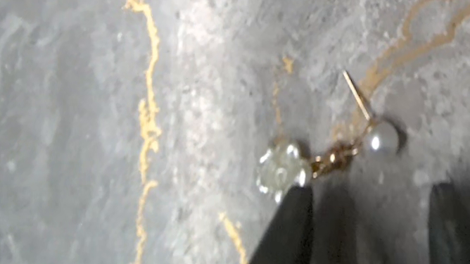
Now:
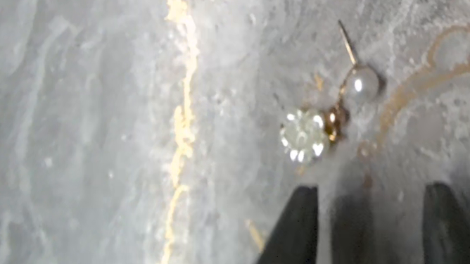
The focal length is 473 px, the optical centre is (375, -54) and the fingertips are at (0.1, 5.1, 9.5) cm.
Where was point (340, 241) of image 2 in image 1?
[321, 231]
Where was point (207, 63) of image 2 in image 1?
[169, 51]
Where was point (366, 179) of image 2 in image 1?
[344, 163]
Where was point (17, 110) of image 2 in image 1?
out of view
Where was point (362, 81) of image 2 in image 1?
[333, 60]
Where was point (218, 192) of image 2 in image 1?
[188, 186]
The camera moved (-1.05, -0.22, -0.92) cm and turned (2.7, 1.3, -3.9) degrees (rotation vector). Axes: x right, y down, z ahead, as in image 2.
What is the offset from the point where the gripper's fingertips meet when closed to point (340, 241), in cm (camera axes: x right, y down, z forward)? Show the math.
Same point in image 1: (321, 231)
Lens distortion: small
Corrected for the turn = (321, 231) rotated by (-2.7, -1.3, 3.9) degrees = (288, 258)
Disparity in x = 288 - 340 = -52 px
Pixels from centre = 288 - 375 = -87 px
Depth = (focal length * move right - pixels from centre * move ahead) / disparity = (473 * (-1.05) - (-87) * (-0.92)) / (-52) = (-496.65 - 80.04) / (-52) = -576.69 / (-52) = 11.1 cm
Right of the camera ≈ -0.8 cm
Down from the camera ≈ 6.5 cm
Offset = (right, down, depth) - fingertips = (-0.8, 6.5, 11.1) - (0.1, 5.1, 9.5) = (-0.9, 1.4, 1.6) cm
Between the fingers? no
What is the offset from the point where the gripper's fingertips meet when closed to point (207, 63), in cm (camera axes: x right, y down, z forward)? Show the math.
Same point in image 1: (169, 51)
Lens distortion: small
Corrected for the turn = (169, 51) rotated by (-2.7, -1.3, 3.9) degrees = (146, 61)
Disparity in x = 146 - 207 = -61 px
Pixels from centre = 146 - 375 = -229 px
Depth = (focal length * move right - pixels from centre * move ahead) / disparity = (473 * (-1.05) - (-229) * (-0.92)) / (-61) = (-496.65 - 210.68) / (-61) = -707.33 / (-61) = 11.6 cm
Right of the camera ≈ -4.1 cm
Down from the camera ≈ 2.7 cm
Offset = (right, down, depth) - fingertips = (-4.1, 2.7, 11.6) - (0.1, 5.1, 9.5) = (-4.2, -2.4, 2.1) cm
Between the fingers? no
